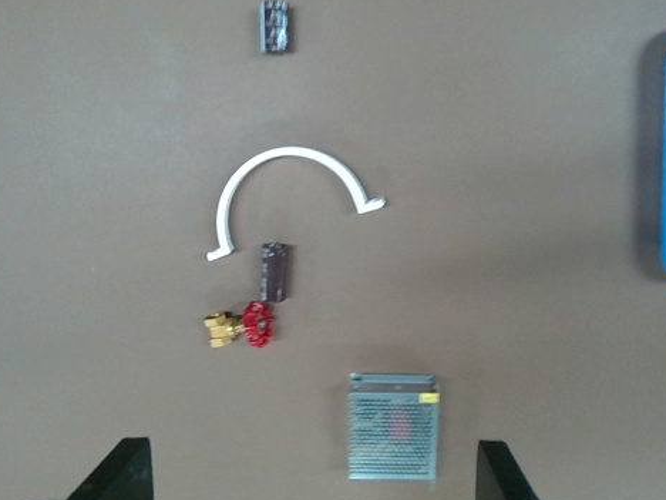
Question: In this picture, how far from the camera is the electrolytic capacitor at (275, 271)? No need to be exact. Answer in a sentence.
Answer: The electrolytic capacitor at (275, 271) sits 600 mm from the camera.

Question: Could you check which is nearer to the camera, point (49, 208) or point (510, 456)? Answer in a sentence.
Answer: Of the two, point (49, 208) and point (510, 456), the one nearest the camera is point (510, 456).

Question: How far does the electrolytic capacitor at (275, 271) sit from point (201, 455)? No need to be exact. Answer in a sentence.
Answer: The real-world distance between point (201, 455) and the electrolytic capacitor at (275, 271) is approximately 262 mm.

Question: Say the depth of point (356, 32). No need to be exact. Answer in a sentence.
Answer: Point (356, 32) sits 571 mm from the camera.

